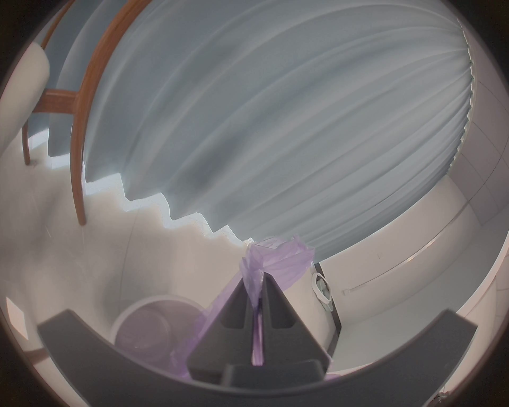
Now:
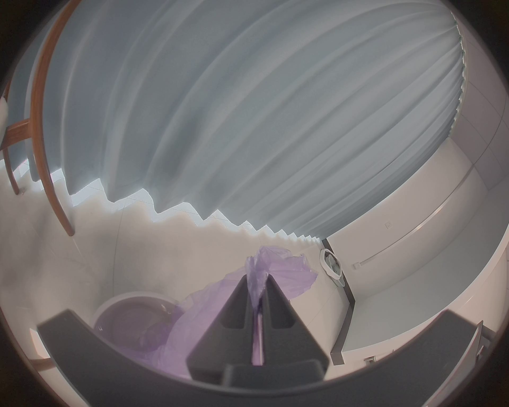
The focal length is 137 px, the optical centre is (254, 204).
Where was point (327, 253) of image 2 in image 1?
[318, 277]
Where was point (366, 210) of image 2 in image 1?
[360, 239]
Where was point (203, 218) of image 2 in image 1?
[213, 230]
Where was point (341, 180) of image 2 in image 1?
[341, 210]
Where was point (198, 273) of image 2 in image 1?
[203, 283]
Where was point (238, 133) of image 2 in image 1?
[263, 161]
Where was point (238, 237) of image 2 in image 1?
[241, 253]
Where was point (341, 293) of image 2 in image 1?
[329, 318]
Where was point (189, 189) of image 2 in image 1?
[206, 202]
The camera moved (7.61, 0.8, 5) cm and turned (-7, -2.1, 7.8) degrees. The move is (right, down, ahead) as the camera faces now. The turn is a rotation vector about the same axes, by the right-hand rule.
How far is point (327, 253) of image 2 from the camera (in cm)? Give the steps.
In image 1: (318, 277)
Lens distortion: too large to triangulate
Depth by eye ~ 159.1 cm
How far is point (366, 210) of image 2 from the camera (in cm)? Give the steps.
In image 1: (360, 239)
Lens distortion: too large to triangulate
Depth by eye ~ 140.0 cm
